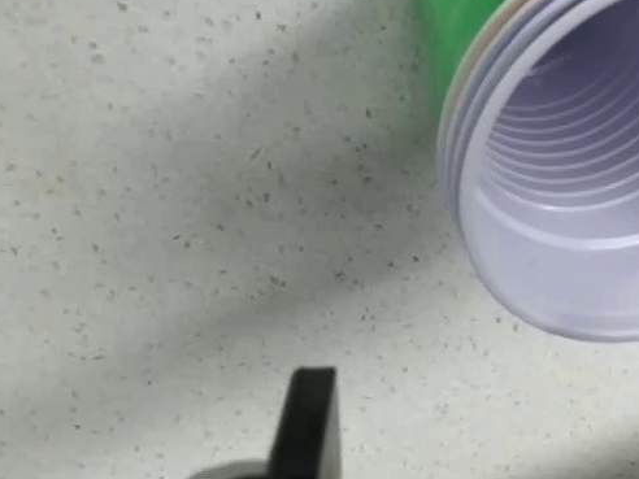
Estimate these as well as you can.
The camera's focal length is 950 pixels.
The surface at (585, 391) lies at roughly 434 mm from the camera.
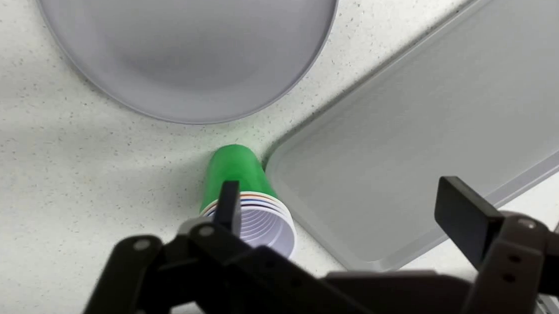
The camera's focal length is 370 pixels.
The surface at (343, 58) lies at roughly 397 mm from the camera.
